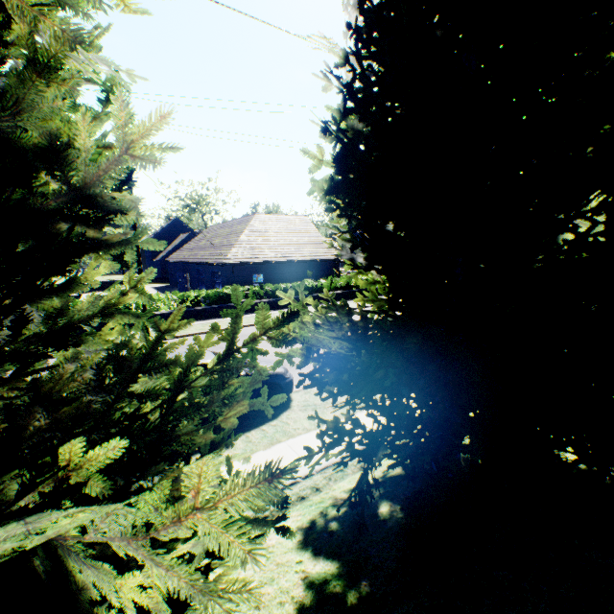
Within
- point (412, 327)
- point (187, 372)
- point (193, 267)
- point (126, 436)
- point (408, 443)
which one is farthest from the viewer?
point (193, 267)

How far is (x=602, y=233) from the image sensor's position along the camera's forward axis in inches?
128

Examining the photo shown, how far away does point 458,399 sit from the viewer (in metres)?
3.39

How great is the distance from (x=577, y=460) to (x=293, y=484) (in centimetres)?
413

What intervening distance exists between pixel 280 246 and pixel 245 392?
25520mm

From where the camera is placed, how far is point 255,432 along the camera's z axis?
23.0 ft

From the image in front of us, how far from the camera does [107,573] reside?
110cm

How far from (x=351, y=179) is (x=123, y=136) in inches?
111

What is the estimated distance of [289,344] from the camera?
5.95ft

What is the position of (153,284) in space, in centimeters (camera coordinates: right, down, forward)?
(-2241, -330, 4497)

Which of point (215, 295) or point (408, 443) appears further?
point (215, 295)

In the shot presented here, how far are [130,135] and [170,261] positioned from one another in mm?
43441

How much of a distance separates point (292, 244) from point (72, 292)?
2617cm

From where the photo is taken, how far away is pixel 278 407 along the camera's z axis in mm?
8102

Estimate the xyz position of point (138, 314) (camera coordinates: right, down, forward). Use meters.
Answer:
(-1.56, 0.07, 2.84)

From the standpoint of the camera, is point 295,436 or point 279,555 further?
point 295,436

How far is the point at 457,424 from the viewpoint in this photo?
4.18 meters

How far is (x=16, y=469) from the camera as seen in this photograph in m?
1.27

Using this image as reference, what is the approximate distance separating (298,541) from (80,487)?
3.81m

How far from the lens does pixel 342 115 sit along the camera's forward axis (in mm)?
3955

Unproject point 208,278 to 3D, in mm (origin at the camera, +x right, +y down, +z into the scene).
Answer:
(-8693, -2502, 27141)

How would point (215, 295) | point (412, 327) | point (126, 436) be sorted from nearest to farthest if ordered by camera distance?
point (126, 436)
point (412, 327)
point (215, 295)

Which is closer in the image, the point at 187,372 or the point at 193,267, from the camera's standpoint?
the point at 187,372
